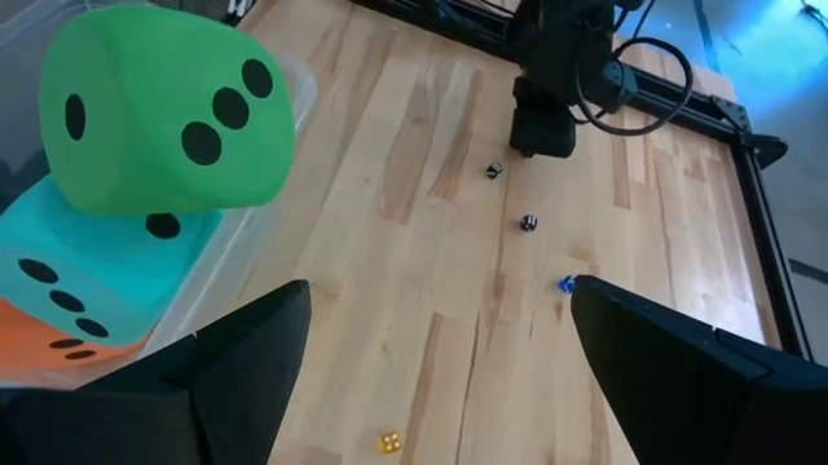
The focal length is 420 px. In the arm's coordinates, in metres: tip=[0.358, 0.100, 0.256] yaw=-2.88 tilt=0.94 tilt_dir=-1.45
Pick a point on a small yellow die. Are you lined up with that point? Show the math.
Small yellow die: pixel (390, 443)
Where the gripper would land if lowered straight down: (361, 430)
Gap right in the picture ≈ 0.023 m
Gap up in the picture ≈ -0.008 m
Picture right, in the arm's axes = (cos(yaw), sin(yaw)) = (cos(-2.88), sin(-2.88)) = (-0.966, -0.259)
Picture up, in the arm's axes = (-sin(yaw), cos(yaw)) = (0.259, -0.966)
Move = gap right * picture right + gap up * picture up = 0.023 * (-0.966, -0.259) + (-0.008) * (0.259, -0.966) = (-0.024, 0.002) m
New position = tip + move = (0.358, 0.100) + (-0.024, 0.002) = (0.334, 0.102) m
Length of the move = sqrt((-0.024)^2 + 0.002^2) = 0.024 m
Lined up (within 0.02 m)? 0.024 >= 0.02, so no
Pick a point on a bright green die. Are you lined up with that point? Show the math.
Bright green die: pixel (168, 118)
Where the gripper would land if lowered straight down: (361, 430)
Gap right in the picture ≈ -0.095 m
Gap up in the picture ≈ 0.071 m
Picture right, in the arm's axes = (cos(yaw), sin(yaw)) = (cos(-2.88), sin(-2.88)) = (-0.966, -0.259)
Picture up, in the arm's axes = (-sin(yaw), cos(yaw)) = (0.259, -0.966)
Move = gap right * picture right + gap up * picture up = -0.095 * (-0.966, -0.259) + 0.071 * (0.259, -0.966) = (0.110, -0.044) m
New position = tip + move = (0.358, 0.100) + (0.110, -0.044) = (0.468, 0.056) m
Length of the move = sqrt(0.110^2 + (-0.044)^2) = 0.118 m
Lined up (within 0.02 m)? 0.118 >= 0.02, so no
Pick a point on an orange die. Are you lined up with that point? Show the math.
Orange die: pixel (39, 348)
Where the gripper would land if lowered straight down: (361, 430)
Gap right in the picture ≈ -0.210 m
Gap up in the picture ≈ 0.035 m
Picture right, in the arm's axes = (cos(yaw), sin(yaw)) = (cos(-2.88), sin(-2.88)) = (-0.966, -0.259)
Picture up, in the arm's axes = (-sin(yaw), cos(yaw)) = (0.259, -0.966)
Move = gap right * picture right + gap up * picture up = -0.210 * (-0.966, -0.259) + 0.035 * (0.259, -0.966) = (0.212, 0.021) m
New position = tip + move = (0.358, 0.100) + (0.212, 0.021) = (0.570, 0.121) m
Length of the move = sqrt(0.212^2 + 0.021^2) = 0.213 m
Lined up (within 0.02 m)? 0.213 >= 0.02, so no
